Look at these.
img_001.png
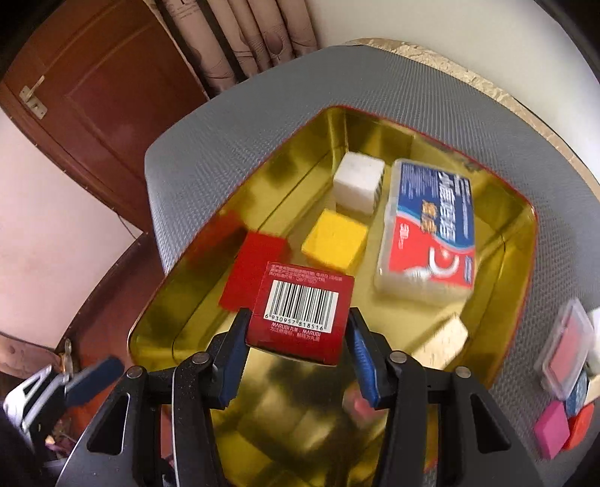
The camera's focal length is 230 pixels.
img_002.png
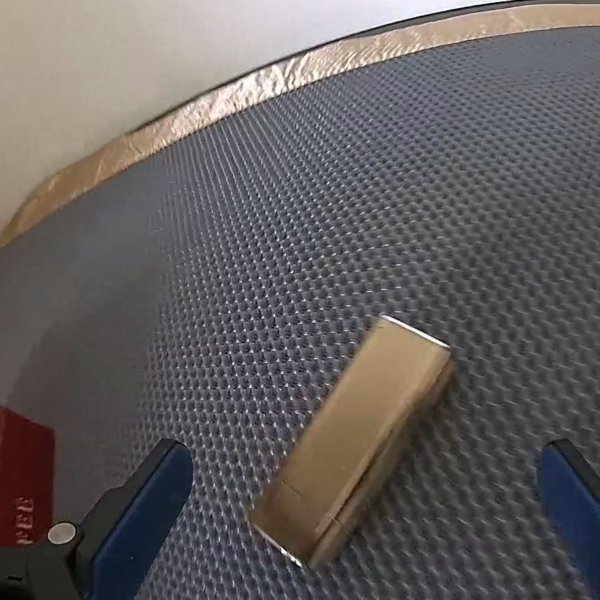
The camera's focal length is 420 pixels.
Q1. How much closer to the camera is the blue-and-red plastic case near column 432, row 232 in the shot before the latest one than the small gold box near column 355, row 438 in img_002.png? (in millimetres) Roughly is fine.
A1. 24 mm

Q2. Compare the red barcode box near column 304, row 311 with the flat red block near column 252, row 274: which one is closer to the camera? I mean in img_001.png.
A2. the red barcode box

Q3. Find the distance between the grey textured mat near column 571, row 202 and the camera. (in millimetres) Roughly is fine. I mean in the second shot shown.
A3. 164 mm

